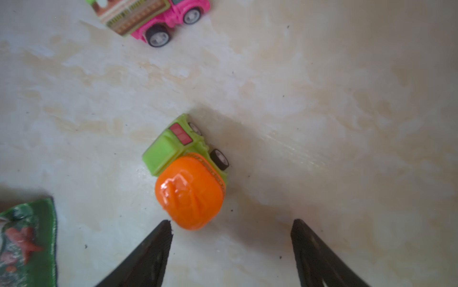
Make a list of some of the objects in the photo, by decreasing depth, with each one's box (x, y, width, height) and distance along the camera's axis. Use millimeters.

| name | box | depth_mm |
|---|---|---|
| pink toy truck | [86, 0, 124, 47] | 79 |
| green orange toy truck | [142, 114, 87, 116] | 67 |

